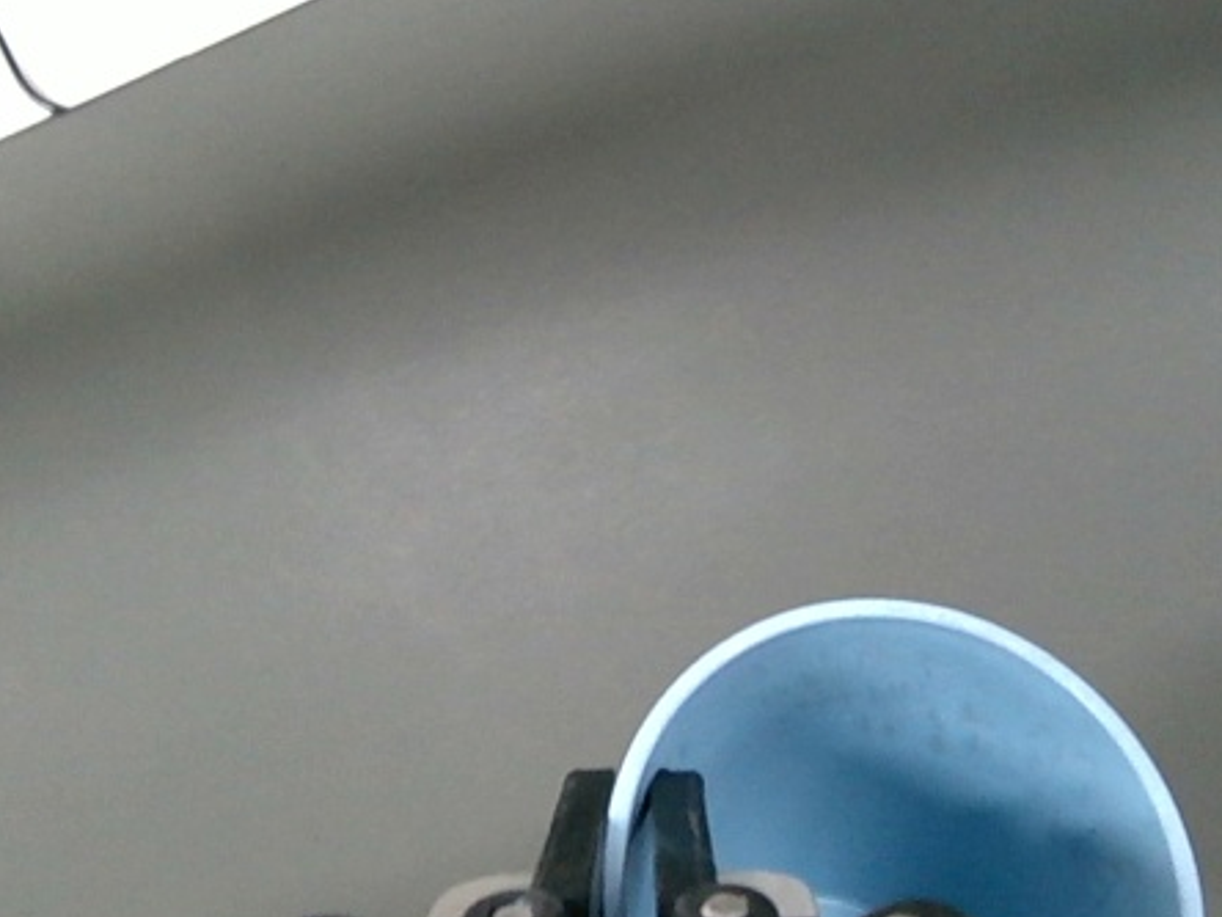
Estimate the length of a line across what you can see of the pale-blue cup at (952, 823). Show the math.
Actual size ≈ 8.1 cm
Endpoints: (605, 831), (1181, 819)
Size in the image = √((1181 - 605)² + (831 - 819)²) = 576 px
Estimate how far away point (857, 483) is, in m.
0.493
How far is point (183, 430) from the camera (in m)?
0.572
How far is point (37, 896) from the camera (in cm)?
58.9
